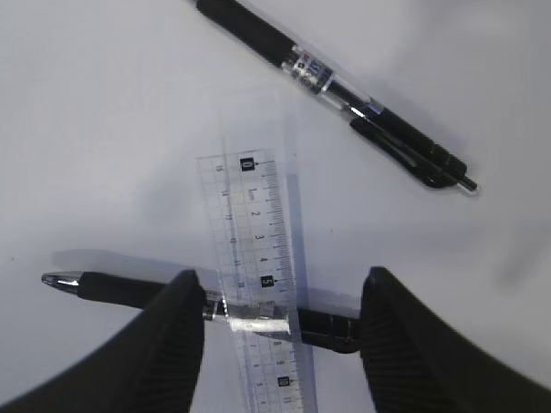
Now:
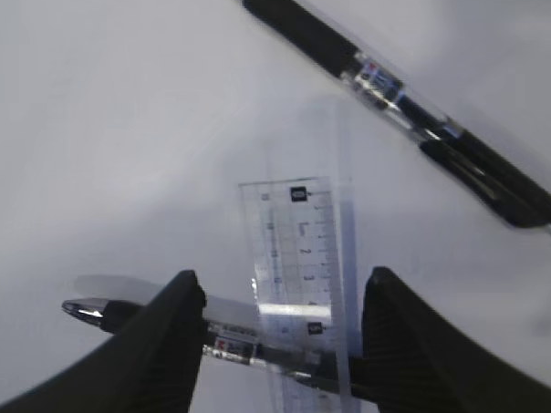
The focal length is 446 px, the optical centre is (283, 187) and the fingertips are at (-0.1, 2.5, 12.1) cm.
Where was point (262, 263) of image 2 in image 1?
[218, 227]
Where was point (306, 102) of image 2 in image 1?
[252, 90]
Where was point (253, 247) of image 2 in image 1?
[209, 213]
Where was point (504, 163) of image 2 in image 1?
[417, 134]
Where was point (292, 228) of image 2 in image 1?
[243, 194]
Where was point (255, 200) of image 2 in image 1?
[211, 171]
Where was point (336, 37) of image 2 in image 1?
[276, 34]
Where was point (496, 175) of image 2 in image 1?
[412, 145]
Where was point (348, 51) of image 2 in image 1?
[287, 45]
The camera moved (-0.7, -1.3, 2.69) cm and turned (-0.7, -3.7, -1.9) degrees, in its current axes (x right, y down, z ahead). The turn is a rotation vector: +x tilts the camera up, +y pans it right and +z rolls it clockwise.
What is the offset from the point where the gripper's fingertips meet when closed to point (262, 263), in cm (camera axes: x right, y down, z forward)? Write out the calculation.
Match in image 1: (218, 227)
Lens distortion: small
Corrected for the turn = (218, 227) rotated by (0.7, 3.7, 1.9) degrees = (246, 220)
Disparity in y = 220 - 263 = -43 px
Pixels from centre = 220 - 187 = 33 px
Depth = (focal length × move down - pixels from centre × move ahead) / disparity = (446 × (-1.3) - 33 × 2.69) / (-43) = (-579.8 - 88.77) / (-43) = -668.57 / (-43) = 15.5 cm
Right of the camera = (x - centre x) × depth / focal length = (262 - 283) × 15.5 / 446 = -0.7 cm
Down from the camera = (y - centre y) × depth / focal length = (263 - 187) × 15.5 / 446 = 2.6 cm
Offset = (right, down, depth) - fingertips = (-0.7, 2.6, 15.5) - (-0.1, 2.5, 12.1) = (-0.6, 0.1, 3.4) cm
Would the fingertips close on that exact spot? no
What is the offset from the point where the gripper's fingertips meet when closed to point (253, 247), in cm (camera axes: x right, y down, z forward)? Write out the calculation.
Match in image 1: (209, 213)
Lens distortion: small
Corrected for the turn = (209, 213) rotated by (0.7, 3.7, 1.9) degrees = (238, 205)
Disparity in y = 205 - 247 = -42 px
Pixels from centre = 205 - 187 = 18 px
Depth = (focal length × move down - pixels from centre × move ahead) / disparity = (446 × (-1.3) - 18 × 2.69) / (-42) = (-579.8 - 48.42) / (-42) = -628.22 / (-42) = 15.0 cm
Right of the camera = (x - centre x) × depth / focal length = (253 - 283) × 15.0 / 446 = -1.0 cm
Down from the camera = (y - centre y) × depth / focal length = (247 - 187) × 15.0 / 446 = 2.0 cm
Offset = (right, down, depth) - fingertips = (-1.0, 2.0, 15.0) - (-0.1, 2.5, 12.1) = (-0.9, -0.5, 2.9) cm
Would the fingertips close on that exact spot? no
